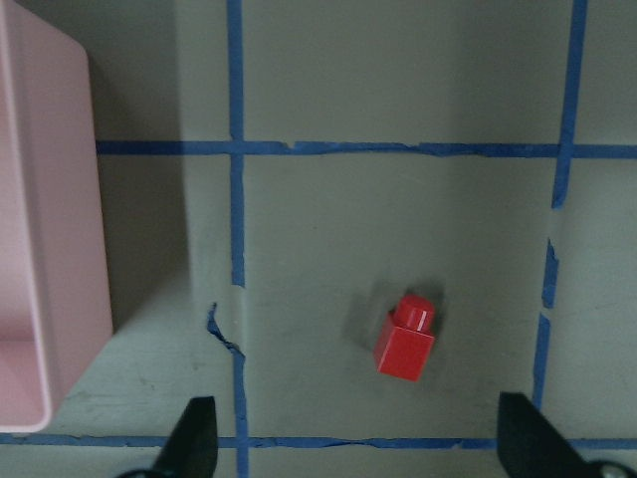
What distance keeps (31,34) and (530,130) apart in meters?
0.316

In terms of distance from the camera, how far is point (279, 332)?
14.22 inches

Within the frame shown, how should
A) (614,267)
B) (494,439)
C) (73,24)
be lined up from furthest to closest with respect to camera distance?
(494,439) → (614,267) → (73,24)

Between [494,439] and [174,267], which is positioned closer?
[174,267]

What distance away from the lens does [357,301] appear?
35.6cm

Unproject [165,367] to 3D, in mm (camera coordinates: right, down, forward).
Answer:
(-123, 102, 367)

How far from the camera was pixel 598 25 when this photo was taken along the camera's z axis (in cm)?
31.5

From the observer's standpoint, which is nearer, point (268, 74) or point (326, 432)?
point (268, 74)

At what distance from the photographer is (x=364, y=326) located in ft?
1.183

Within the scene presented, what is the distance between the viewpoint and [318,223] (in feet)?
1.127

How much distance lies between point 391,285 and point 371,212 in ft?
0.192

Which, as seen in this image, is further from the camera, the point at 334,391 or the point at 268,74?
the point at 334,391

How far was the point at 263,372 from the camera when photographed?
14.51 inches

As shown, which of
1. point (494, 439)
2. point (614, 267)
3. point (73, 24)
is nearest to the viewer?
point (73, 24)

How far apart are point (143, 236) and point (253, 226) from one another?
3.23 inches

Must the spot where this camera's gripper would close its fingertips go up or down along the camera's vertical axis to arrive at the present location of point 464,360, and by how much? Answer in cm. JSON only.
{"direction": "down", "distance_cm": 3.9}

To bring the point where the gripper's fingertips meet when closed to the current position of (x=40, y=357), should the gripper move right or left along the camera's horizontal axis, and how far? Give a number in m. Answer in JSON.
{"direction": "left", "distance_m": 0.165}

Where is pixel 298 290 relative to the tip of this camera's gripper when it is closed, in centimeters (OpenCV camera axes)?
(-2.9, -1.8, 19.4)

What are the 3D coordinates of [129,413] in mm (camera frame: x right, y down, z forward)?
(-155, 142, 376)

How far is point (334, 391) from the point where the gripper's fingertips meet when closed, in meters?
0.222

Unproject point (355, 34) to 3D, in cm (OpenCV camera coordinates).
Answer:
(2.4, -14.0, 31.6)

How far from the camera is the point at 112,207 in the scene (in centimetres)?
34.1

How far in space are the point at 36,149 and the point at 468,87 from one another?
0.896 ft

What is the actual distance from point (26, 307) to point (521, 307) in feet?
1.254

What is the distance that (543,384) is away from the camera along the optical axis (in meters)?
0.371

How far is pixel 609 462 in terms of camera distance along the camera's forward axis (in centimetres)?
38.4

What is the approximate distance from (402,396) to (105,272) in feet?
0.820
